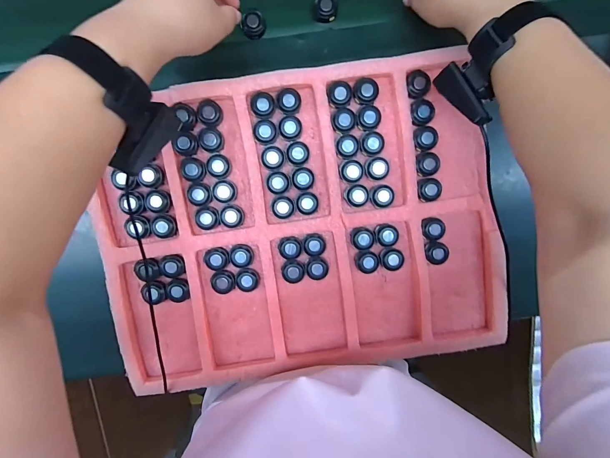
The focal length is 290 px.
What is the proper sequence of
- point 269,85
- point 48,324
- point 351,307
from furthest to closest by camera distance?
1. point 351,307
2. point 269,85
3. point 48,324

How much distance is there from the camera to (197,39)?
24.2cm

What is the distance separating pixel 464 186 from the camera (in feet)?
1.218

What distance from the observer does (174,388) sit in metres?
0.381

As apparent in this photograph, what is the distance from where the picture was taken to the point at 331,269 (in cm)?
37.7

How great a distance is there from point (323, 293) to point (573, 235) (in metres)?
0.254

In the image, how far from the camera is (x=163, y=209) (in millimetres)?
357

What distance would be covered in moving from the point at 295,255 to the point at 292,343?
12.3 centimetres

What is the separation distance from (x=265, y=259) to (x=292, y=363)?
142 millimetres

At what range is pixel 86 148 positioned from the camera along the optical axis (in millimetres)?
192

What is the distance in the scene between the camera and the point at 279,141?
353 mm

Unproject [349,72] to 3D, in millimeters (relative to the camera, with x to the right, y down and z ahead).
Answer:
(53, -184, 340)

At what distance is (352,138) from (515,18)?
0.569ft

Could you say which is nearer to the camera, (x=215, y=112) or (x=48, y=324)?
(x=48, y=324)

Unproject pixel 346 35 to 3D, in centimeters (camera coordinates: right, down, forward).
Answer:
(5.1, -23.9, 35.6)

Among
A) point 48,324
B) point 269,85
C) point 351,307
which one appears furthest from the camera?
point 351,307

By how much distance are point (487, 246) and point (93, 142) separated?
423mm

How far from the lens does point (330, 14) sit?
35.7 centimetres

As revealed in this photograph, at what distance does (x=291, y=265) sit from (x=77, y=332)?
0.284m

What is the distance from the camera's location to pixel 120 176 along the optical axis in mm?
351

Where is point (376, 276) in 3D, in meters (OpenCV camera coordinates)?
(0.094, 0.062, 0.379)

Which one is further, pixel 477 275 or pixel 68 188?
pixel 477 275

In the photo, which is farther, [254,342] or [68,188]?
[254,342]
